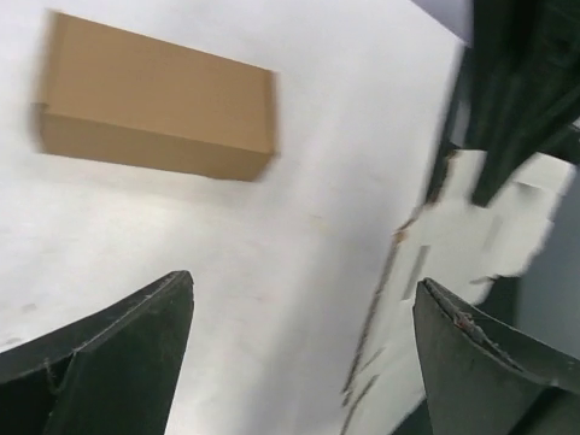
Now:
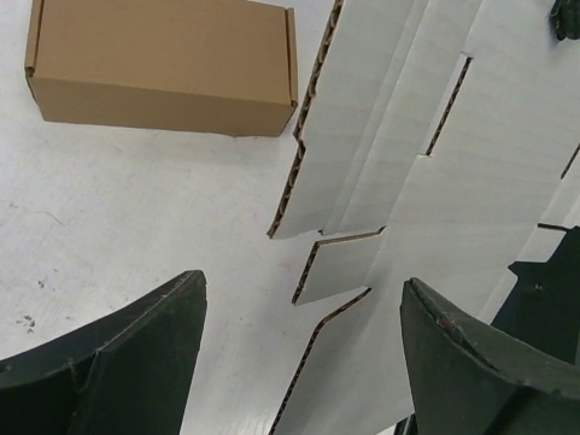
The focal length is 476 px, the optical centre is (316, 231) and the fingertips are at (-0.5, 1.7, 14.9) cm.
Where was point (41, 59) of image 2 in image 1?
[54, 97]
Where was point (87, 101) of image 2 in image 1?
[88, 138]
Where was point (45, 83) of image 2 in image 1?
[54, 119]
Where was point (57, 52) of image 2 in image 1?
[68, 92]
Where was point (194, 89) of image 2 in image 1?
[190, 135]
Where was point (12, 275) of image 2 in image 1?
[1, 297]
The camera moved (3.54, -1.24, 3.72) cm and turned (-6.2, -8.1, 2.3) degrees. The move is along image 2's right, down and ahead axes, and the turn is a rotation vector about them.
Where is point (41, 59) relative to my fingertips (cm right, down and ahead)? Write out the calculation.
Match in image 1: (54, 97)
Lens distortion: small
With the camera's turn undone = (54, 97) rotated by (6.2, 8.1, -2.3) degrees = (123, 59)
Parallax in x = 123 - 41 = 82 px
Pixels from centre = 123 - 316 = -193 px
Depth = (focal length * move right - pixels from centre * move ahead) / parallax = (476 * 3.54 - (-193) * 3.72) / 82 = (1685.04 - (-717.96)) / 82 = 2403 / 82 = 29.3 cm
Right of the camera ~ -17.2 cm
Down from the camera ~ -10.8 cm
Offset = (right, down, depth) - fingertips = (-17.2, -10.8, 29.3) - (-0.5, 1.7, 14.9) = (-16.7, -12.5, 14.4) cm
Is that point where the fingertips would close? no
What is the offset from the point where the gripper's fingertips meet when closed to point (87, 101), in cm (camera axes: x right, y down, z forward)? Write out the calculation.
Match in image 1: (88, 138)
Lens distortion: small
With the camera's turn undone = (88, 138) rotated by (6.2, 8.1, -2.3) degrees = (157, 98)
Parallax in x = 157 - 87 = 70 px
Pixels from centre = 157 - 316 = -159 px
Depth = (focal length * move right - pixels from centre * move ahead) / parallax = (476 * 3.54 - (-159) * 3.72) / 70 = (1685.04 - (-591.48)) / 70 = 2276.52 / 70 = 32.5 cm
Right of the camera ~ -15.9 cm
Down from the camera ~ -9.0 cm
Offset = (right, down, depth) - fingertips = (-15.9, -9.0, 32.5) - (-0.5, 1.7, 14.9) = (-15.4, -10.7, 17.6) cm
Is that point where the fingertips would close? no
